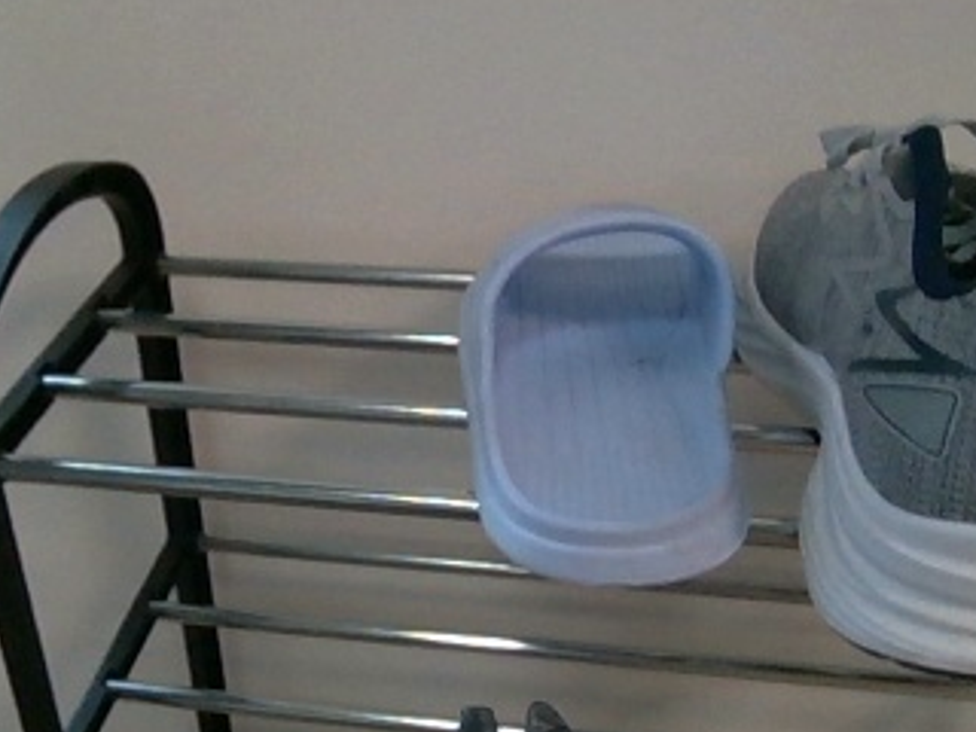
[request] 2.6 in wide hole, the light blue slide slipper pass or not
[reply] Nope.
